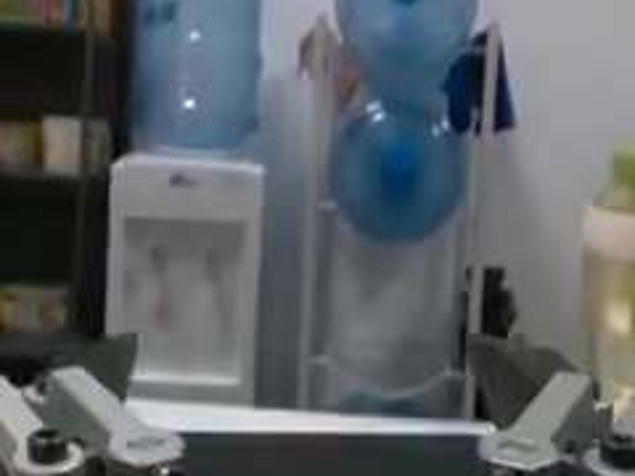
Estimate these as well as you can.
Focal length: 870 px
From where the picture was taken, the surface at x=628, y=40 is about 1.99 metres away.
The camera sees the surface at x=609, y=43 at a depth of 1.99 metres.
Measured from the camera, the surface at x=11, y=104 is 2.02 metres away.
